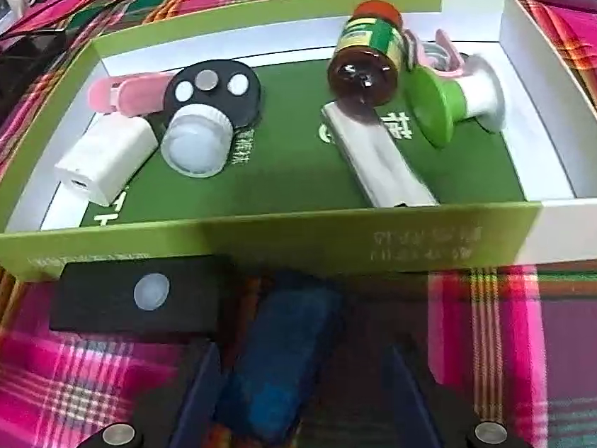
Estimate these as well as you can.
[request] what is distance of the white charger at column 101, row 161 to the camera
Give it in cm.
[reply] About 16.8 centimetres.
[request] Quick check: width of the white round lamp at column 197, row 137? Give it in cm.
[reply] About 2.7 centimetres.
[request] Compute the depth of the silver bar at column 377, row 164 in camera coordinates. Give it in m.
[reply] About 0.156 metres.
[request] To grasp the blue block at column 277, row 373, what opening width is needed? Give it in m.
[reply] About 0.024 metres.
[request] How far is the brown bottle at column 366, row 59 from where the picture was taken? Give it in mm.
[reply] About 167 millimetres.
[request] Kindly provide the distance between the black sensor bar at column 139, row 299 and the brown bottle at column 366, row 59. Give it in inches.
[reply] About 5.0 inches.
